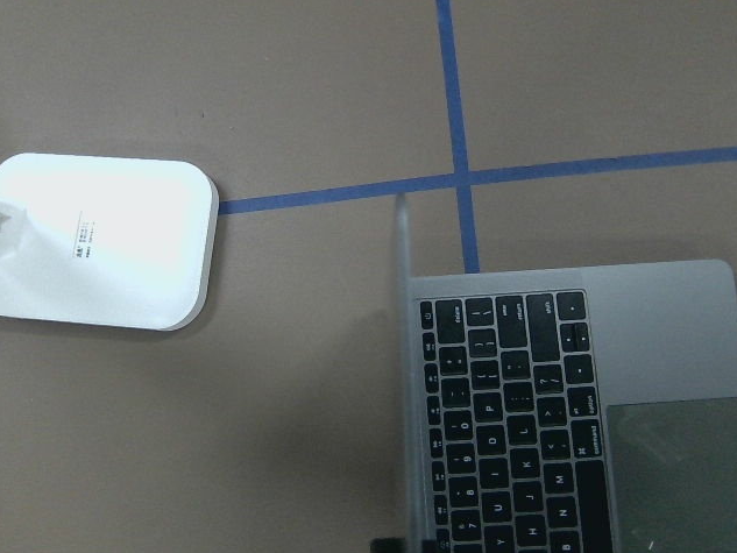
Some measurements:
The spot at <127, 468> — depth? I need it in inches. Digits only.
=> 14.3
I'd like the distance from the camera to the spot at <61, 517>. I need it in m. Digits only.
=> 0.362
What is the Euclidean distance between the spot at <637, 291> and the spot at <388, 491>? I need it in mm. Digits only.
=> 204
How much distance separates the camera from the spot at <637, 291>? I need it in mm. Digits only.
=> 345
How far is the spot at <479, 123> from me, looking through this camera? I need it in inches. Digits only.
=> 15.1
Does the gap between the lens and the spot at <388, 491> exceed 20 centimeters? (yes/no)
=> Yes.
